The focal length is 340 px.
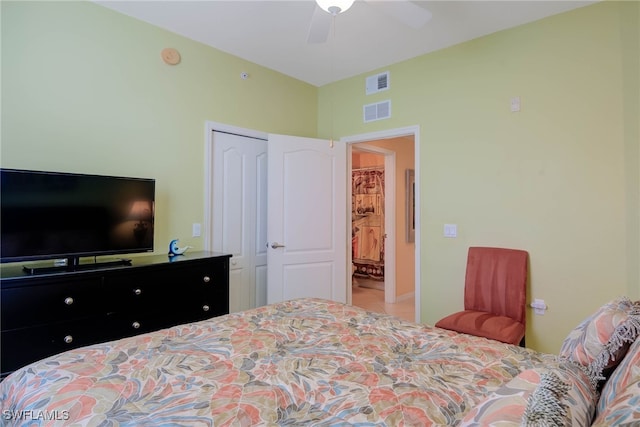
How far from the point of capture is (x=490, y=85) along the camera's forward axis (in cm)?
290

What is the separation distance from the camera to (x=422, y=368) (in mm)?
1213

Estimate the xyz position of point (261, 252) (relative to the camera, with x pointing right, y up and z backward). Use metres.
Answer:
(-0.62, -0.42, -3.62)

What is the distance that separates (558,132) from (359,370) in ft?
8.10

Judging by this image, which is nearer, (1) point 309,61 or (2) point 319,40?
(2) point 319,40

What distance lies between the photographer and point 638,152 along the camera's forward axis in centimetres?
225

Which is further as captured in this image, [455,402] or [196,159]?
[196,159]

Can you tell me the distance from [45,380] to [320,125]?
3611mm

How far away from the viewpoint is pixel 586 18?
2.48 meters

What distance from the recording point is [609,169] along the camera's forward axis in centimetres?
238

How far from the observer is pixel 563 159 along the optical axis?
101 inches

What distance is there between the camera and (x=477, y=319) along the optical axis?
2520 millimetres

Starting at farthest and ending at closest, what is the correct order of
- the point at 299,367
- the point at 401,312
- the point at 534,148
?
the point at 401,312 > the point at 534,148 > the point at 299,367

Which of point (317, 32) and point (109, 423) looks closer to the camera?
point (109, 423)

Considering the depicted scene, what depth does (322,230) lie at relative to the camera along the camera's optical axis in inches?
147

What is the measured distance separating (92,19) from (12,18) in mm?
468

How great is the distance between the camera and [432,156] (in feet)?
10.6

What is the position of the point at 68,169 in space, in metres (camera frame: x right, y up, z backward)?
(-1.73, 0.30, -2.33)

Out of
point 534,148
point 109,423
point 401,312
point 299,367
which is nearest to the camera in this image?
point 109,423

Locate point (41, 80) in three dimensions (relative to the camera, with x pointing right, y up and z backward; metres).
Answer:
(-1.84, 0.88, -2.24)

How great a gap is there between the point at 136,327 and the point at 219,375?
1.41 metres

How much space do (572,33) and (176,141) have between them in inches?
127

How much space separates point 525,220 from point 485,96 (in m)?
1.11
